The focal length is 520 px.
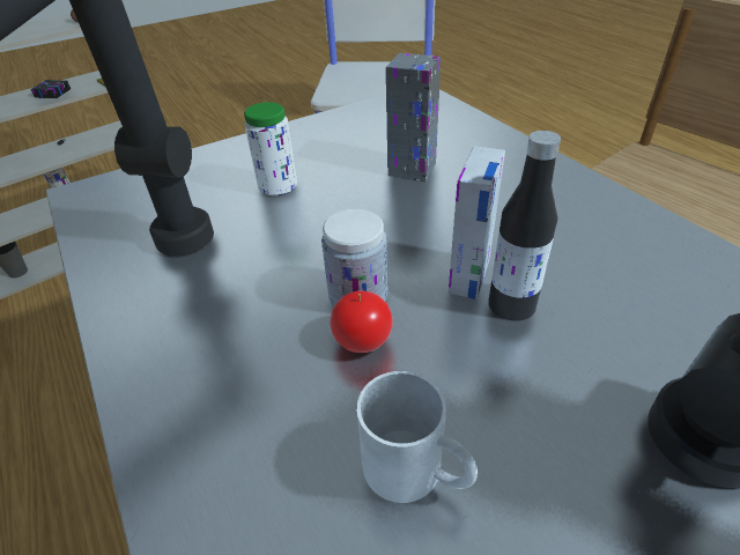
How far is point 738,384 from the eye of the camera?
412mm

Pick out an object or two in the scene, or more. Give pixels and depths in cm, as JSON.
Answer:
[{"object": "box", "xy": [474, 220], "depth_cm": 59.6}, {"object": "mug", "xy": [401, 421], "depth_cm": 51.9}, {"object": "jar", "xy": [271, 148], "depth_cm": 81.7}]

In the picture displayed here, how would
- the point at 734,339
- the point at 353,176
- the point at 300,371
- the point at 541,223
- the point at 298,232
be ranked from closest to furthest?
the point at 734,339 < the point at 541,223 < the point at 300,371 < the point at 298,232 < the point at 353,176

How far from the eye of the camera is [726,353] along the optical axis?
42.8cm

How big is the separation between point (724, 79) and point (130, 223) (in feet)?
4.580

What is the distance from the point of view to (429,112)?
0.821m

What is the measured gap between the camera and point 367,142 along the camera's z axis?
101.2 cm

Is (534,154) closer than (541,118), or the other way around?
(534,154)

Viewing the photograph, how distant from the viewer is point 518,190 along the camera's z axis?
0.550 metres

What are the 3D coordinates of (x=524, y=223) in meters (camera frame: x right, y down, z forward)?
(0.164, -0.057, 0.552)

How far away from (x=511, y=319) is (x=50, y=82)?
5.660 ft

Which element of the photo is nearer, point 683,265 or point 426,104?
point 683,265

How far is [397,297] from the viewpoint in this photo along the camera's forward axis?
683mm

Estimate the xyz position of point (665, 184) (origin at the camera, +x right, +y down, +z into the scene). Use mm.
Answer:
(765, -241, 1343)

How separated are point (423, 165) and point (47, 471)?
1212 millimetres

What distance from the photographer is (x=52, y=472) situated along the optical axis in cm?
130.8

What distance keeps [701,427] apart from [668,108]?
4.060 ft

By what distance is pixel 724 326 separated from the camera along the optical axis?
0.467 m
